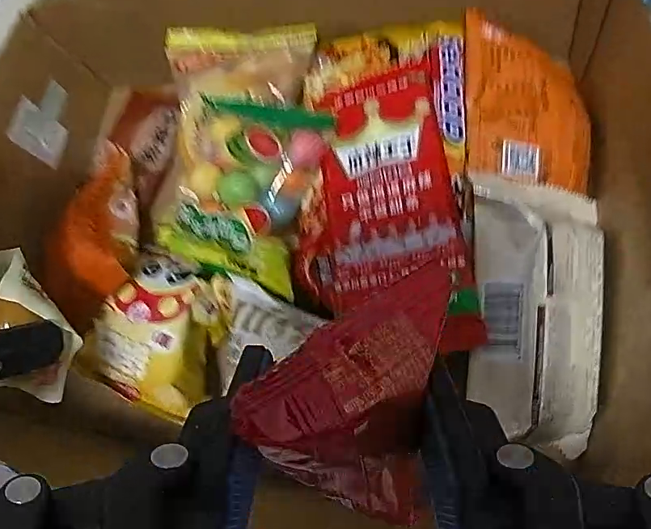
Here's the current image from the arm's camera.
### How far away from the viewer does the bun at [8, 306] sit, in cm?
19.8 centimeters

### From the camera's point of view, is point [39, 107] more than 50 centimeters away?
no

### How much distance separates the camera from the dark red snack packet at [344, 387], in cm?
8.9 centimeters

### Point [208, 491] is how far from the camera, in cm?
7.3 centimeters

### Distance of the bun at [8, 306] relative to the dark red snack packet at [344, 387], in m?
0.186 meters

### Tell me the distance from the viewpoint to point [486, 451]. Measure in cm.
7.8 centimeters

